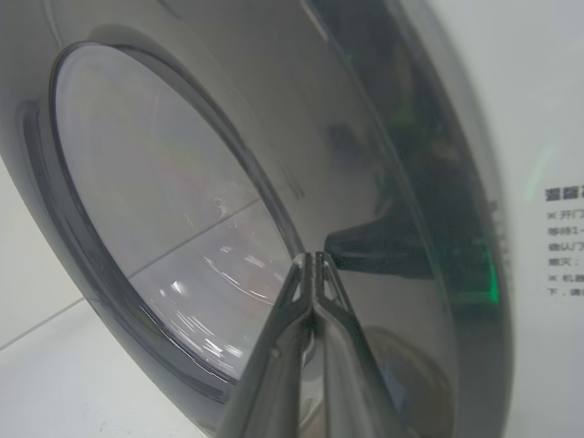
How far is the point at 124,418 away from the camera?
31.99 inches

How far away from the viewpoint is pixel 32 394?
107.0 cm

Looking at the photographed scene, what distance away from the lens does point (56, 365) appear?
1.169 metres

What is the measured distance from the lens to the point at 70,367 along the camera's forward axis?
3.683ft

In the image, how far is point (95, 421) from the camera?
84.8cm
